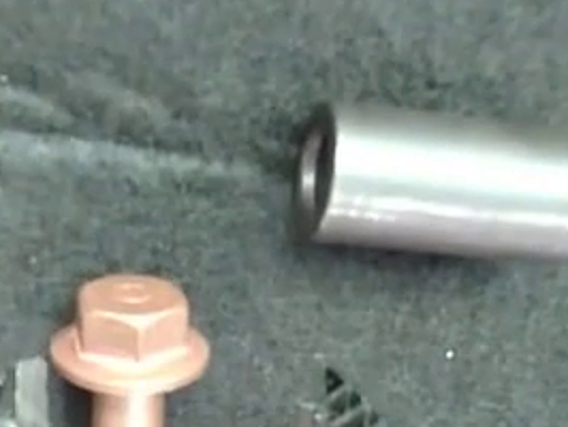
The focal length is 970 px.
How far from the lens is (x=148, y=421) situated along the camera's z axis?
122 mm

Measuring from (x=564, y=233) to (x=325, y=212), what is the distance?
1.15 inches

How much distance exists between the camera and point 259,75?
125 millimetres

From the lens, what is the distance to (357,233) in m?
0.124

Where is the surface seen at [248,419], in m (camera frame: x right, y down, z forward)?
(-0.005, 0.029, 0.135)

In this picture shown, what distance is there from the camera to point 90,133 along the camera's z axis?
12.2cm

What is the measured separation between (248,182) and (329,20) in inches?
0.88

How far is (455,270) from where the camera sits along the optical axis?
5.35 inches

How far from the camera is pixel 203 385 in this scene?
13.2cm

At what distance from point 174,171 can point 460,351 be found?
0.047 metres

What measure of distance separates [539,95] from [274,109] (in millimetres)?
33

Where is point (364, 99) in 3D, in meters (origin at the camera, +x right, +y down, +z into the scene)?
(0.010, -0.014, 0.128)

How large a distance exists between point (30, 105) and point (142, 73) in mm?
15

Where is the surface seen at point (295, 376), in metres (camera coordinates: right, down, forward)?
(0.002, 0.022, 0.135)

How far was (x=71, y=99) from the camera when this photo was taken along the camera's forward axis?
0.120 meters

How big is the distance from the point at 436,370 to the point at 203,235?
38 mm

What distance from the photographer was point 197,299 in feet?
0.425

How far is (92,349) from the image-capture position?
0.117m
